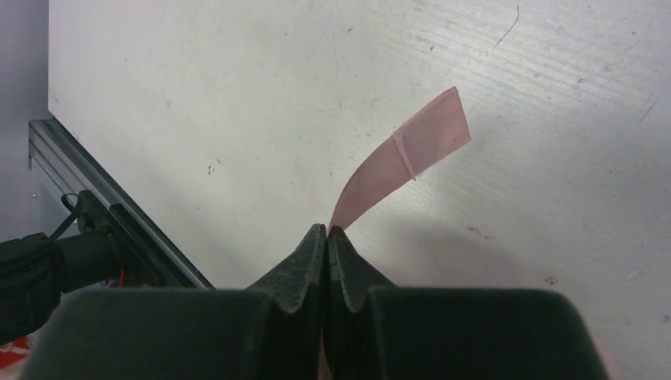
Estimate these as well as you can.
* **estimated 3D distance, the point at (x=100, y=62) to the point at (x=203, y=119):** 19.6 cm
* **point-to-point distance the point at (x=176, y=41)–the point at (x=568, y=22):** 29.8 cm
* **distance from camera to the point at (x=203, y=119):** 30.5 cm
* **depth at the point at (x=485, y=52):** 17.2 cm
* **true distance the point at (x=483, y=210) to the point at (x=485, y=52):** 8.1 cm
